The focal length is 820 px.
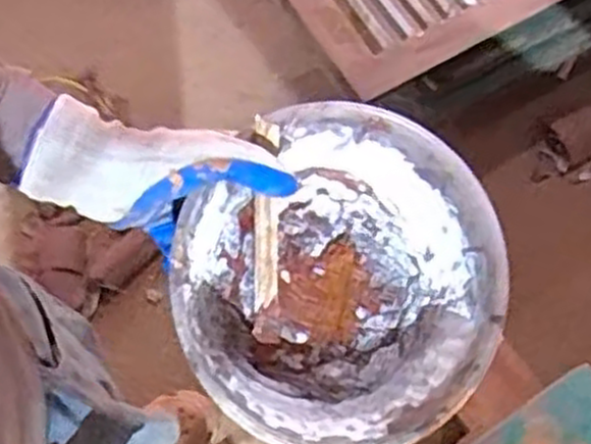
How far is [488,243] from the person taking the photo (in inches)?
20.92

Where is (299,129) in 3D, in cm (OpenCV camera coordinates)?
(0.2, -6.0, 52.6)

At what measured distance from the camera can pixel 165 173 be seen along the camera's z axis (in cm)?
46.3

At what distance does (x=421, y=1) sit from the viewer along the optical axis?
1316mm

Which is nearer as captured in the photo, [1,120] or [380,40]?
[1,120]

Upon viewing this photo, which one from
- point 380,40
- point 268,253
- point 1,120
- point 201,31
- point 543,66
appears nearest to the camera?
point 1,120

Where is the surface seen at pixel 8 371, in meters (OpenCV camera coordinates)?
(-0.161, 0.084, 0.463)

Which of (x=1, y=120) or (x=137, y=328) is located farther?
(x=137, y=328)

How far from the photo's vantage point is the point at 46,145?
0.46m

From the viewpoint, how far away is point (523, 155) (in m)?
1.47

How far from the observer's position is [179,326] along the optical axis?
18.82 inches

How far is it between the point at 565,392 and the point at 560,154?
96.8 centimetres

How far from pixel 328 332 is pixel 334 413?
0.178 ft

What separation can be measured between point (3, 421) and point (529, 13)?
1.10m

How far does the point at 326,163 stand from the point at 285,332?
118 mm

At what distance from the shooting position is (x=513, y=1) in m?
1.31

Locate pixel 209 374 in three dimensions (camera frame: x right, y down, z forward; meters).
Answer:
(-0.051, 0.090, 0.491)

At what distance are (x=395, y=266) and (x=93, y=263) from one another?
0.90 metres

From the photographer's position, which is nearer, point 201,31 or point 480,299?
point 480,299

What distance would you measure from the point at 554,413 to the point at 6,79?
42.0 cm

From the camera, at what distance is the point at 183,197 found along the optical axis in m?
0.48

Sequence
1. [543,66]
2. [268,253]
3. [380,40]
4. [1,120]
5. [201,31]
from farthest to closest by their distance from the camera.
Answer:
[201,31] → [543,66] → [380,40] → [268,253] → [1,120]

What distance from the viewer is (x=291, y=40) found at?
1645mm
